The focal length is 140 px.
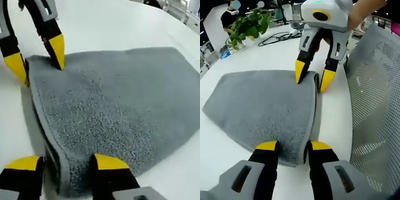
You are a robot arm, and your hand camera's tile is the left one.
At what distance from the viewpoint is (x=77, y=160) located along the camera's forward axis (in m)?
0.111

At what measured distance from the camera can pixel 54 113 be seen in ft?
0.446

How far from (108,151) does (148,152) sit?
1.77 inches

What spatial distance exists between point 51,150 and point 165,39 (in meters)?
0.469

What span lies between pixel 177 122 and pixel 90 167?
5.28 inches

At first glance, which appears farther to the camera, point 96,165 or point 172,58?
point 172,58

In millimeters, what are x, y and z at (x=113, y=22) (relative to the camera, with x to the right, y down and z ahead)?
(54, -229, 388)

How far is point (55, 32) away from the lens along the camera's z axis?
159 mm

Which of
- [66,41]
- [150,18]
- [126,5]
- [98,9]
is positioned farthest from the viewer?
[126,5]

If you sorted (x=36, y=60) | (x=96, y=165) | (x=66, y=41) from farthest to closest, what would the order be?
(x=66, y=41), (x=36, y=60), (x=96, y=165)

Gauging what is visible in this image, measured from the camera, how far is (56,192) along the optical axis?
0.105m

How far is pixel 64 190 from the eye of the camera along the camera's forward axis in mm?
98

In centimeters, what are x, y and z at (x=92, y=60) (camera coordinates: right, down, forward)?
(-1.0, -5.9, 21.0)

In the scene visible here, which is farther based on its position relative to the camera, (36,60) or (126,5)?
(126,5)

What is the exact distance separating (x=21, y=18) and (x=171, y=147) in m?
0.420

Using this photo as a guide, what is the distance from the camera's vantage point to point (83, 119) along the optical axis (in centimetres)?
14.1

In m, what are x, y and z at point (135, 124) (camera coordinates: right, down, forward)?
(0.040, 0.026, 0.156)

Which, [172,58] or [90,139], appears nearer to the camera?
[90,139]

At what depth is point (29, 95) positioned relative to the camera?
0.161 metres

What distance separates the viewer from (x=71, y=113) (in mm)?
141

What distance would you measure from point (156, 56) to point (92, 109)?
197 mm

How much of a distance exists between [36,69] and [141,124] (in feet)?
0.474

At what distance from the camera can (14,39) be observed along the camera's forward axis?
0.425 ft
